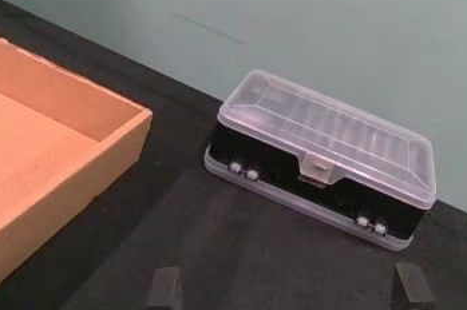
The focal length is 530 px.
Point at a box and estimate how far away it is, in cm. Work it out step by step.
Pixel: (316, 154)
Edge pixels: (218, 114), (433, 203)
Size in the image = sqrt((433 - 218)^2 + (203 - 114)^2) = 233 px
Physical size: about 15.3 cm
Depth = focal length * physical size / size in the image = 530 * 15.3 / 233 = 34.8 cm
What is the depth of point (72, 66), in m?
0.44
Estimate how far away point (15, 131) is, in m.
0.34
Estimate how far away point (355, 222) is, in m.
0.36
